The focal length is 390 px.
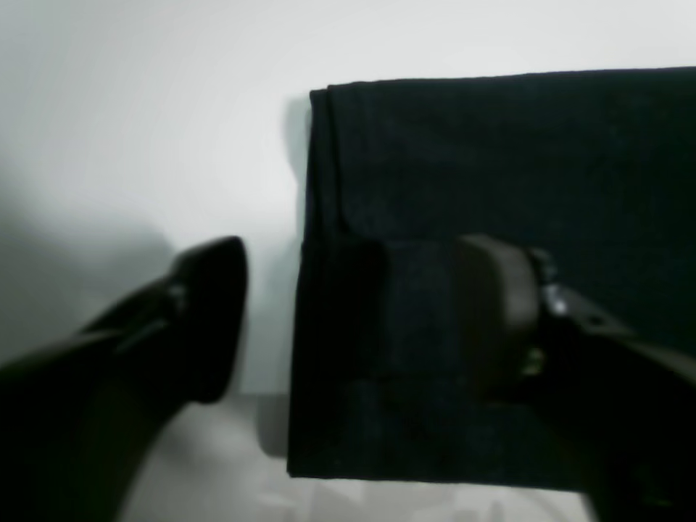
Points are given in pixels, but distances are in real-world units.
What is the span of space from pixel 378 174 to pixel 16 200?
190 millimetres

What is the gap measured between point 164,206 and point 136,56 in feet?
0.257

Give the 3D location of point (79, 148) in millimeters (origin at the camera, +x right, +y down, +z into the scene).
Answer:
(-137, -57, 204)

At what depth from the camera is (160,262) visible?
197 millimetres

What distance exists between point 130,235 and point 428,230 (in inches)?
5.87

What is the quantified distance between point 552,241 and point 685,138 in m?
0.086

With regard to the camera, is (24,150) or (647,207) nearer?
(647,207)

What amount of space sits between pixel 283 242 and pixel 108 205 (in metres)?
0.093

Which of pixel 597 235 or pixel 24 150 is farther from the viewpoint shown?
pixel 24 150

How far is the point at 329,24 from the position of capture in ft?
0.628

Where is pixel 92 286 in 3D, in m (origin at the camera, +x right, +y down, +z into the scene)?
(-0.129, 0.013, 0.202)

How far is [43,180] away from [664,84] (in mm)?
302

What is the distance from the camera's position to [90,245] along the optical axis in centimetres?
20.3

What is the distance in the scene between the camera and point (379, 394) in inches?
5.72

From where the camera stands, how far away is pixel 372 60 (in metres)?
0.188

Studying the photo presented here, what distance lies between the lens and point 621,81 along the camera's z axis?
0.173 m

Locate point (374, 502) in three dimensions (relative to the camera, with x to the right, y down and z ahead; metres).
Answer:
(0.012, 0.110, 0.178)

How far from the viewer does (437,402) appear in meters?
0.144

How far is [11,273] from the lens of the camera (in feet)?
0.679

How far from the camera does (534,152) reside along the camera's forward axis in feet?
0.548
